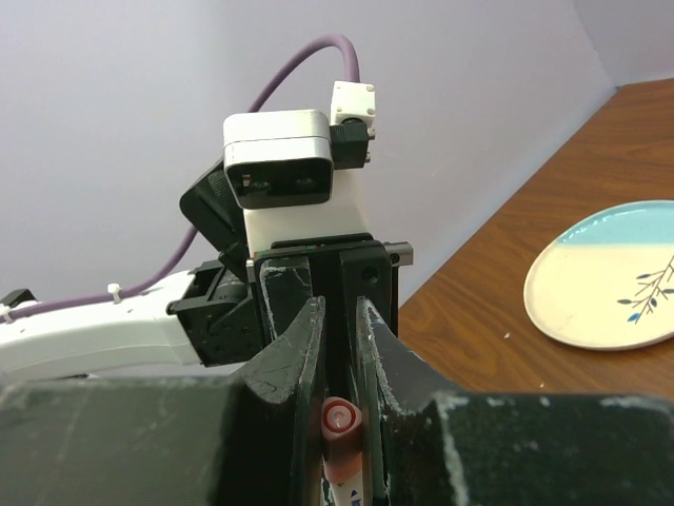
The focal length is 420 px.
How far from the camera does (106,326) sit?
0.295 meters

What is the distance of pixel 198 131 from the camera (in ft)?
1.933

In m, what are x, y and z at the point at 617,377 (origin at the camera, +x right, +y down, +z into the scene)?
(0.246, 0.107, 0.371)

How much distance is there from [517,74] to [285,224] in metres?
0.671

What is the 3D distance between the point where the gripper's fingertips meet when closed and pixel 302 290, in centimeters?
3.8

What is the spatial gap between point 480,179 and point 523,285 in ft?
0.899

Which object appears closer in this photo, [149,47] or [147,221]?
[149,47]

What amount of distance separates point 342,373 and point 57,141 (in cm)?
56.7

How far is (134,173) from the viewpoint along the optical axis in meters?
0.585

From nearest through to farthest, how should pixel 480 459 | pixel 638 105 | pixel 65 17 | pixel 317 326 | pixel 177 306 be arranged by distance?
pixel 480 459, pixel 317 326, pixel 177 306, pixel 65 17, pixel 638 105

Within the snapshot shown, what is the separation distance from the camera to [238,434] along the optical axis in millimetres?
39

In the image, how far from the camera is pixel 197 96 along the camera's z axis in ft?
1.901

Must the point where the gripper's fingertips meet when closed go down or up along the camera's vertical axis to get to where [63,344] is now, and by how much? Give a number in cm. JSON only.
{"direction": "down", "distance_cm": 4.5}

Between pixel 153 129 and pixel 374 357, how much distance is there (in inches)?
23.37

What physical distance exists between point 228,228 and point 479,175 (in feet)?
1.911

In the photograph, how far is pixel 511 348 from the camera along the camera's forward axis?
472 millimetres

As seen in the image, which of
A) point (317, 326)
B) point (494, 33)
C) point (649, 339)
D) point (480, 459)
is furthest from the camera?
point (494, 33)

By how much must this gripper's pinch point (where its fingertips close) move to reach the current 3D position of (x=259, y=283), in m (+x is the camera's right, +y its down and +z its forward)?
(-0.037, -0.008, 0.035)

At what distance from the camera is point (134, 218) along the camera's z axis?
1.979 ft

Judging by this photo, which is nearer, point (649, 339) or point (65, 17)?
point (649, 339)

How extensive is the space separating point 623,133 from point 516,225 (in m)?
0.194

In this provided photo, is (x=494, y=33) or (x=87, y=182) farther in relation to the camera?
(x=494, y=33)

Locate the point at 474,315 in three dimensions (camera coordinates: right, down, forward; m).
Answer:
(0.171, 0.074, 0.549)

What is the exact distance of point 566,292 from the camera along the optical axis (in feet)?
1.506

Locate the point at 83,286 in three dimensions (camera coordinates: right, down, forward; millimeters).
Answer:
(-389, 39, 609)

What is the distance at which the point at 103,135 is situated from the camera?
56.2cm

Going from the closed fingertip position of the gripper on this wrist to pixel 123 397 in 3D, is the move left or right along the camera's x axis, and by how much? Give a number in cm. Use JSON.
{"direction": "left", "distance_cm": 1.7}
